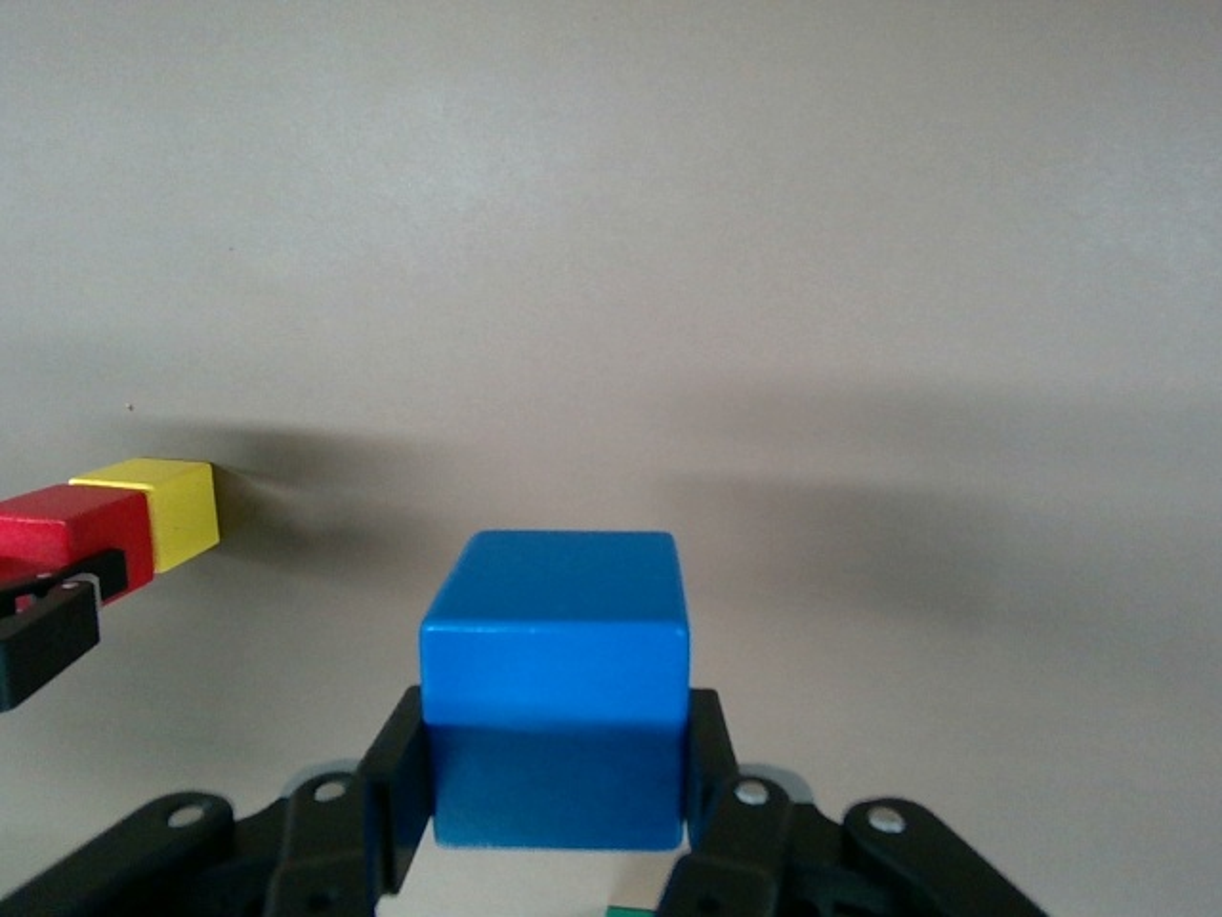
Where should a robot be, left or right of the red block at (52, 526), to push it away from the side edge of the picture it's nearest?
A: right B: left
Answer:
B
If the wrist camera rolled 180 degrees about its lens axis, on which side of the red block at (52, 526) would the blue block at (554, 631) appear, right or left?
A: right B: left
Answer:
B
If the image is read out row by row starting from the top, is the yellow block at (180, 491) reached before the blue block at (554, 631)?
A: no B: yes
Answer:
B
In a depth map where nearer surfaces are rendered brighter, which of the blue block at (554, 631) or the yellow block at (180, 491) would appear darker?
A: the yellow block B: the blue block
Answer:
A
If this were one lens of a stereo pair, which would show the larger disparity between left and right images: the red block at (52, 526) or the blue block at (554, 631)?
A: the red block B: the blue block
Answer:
B
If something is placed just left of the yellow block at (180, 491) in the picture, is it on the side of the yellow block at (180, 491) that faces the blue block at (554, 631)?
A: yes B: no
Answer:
B
